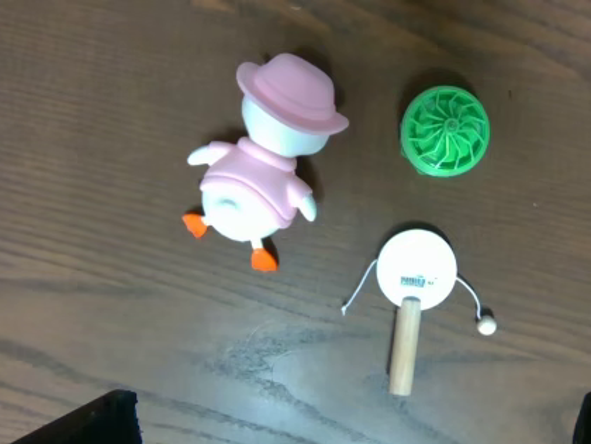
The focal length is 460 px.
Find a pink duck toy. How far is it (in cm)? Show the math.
Position in the image: (255, 190)
Edge pixels: (225, 236), (317, 68)
Apparent size = √((317 - 225)² + (236 - 68)²) = 192 px
Physical size ≈ 10.3 cm
Depth = focal length · physical size / apparent size = 460 · 10.3 / 192 = 24.7 cm
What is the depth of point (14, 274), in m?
0.288
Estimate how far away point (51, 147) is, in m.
0.283
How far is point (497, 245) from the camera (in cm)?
29.4
